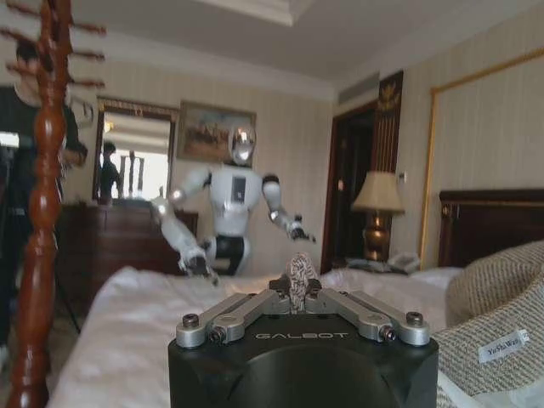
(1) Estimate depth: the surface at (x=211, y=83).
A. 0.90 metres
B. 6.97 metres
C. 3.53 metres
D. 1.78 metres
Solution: C
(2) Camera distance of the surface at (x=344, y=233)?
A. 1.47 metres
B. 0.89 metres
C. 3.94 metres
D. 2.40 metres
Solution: C
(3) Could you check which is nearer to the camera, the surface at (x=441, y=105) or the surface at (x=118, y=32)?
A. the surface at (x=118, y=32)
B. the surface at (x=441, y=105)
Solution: B
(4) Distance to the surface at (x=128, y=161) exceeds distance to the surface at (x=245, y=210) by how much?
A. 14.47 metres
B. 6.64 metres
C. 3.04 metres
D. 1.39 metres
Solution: D
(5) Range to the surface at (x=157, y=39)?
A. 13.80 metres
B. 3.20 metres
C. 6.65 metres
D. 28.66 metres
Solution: B
